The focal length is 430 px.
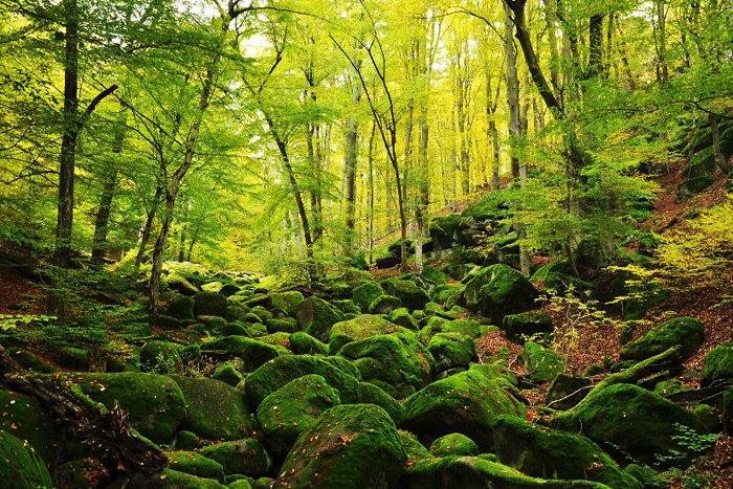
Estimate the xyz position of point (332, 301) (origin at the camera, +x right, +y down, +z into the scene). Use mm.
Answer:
(-1254, 2083, 15695)

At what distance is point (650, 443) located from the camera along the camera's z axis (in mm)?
5047

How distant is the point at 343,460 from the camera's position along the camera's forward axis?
13.9 feet

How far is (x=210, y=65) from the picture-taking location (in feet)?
22.2

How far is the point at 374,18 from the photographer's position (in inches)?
666

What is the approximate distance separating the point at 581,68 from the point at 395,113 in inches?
417

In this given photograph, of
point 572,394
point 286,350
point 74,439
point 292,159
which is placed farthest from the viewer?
point 292,159

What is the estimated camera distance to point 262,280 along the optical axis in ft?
68.2

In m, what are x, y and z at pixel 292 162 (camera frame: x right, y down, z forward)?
(-2.71, -3.00, 15.65)

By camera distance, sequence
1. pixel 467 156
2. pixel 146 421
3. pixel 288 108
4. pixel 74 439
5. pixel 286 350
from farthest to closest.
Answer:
pixel 467 156 → pixel 288 108 → pixel 286 350 → pixel 146 421 → pixel 74 439

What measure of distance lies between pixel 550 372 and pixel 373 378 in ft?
12.7

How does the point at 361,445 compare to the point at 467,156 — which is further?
the point at 467,156

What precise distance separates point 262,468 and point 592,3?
9554 millimetres

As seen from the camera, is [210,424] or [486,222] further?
[486,222]

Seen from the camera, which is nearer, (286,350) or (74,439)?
(74,439)

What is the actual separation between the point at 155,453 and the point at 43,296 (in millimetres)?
7787

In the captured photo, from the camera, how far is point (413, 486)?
4.48 meters

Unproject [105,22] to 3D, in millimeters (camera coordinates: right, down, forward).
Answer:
(-3375, -2868, 5504)

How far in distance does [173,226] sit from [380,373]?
13567 mm

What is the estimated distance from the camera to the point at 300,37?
17797mm

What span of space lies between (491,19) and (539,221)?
12.0 m

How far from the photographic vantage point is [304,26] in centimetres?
1784

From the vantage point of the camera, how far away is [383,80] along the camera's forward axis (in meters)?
16.6
